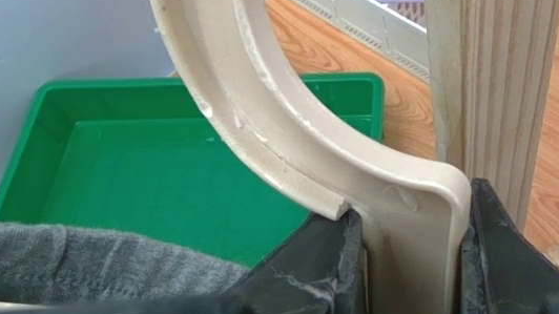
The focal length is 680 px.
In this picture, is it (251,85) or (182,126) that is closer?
(251,85)

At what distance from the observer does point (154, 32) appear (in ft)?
2.79

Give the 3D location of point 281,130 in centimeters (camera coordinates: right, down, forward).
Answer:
(0.1, -0.5, 12.0)

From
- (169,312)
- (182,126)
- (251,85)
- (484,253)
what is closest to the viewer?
(169,312)

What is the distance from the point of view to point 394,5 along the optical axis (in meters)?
0.71

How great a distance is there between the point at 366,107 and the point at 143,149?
25.2 cm

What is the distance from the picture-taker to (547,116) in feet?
2.27

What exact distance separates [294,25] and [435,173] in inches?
29.03

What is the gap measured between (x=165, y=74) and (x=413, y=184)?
80.7 centimetres

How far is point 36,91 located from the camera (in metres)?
0.79

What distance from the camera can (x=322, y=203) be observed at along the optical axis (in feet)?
0.39

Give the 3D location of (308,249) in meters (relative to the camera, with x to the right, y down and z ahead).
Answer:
(0.005, 0.014, 0.102)

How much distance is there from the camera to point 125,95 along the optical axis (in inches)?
30.56

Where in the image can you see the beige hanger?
(234, 57)

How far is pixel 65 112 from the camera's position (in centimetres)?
81.2

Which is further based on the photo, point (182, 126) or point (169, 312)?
point (182, 126)

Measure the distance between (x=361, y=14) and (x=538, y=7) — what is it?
1.855 feet

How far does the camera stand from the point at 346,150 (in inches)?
4.55
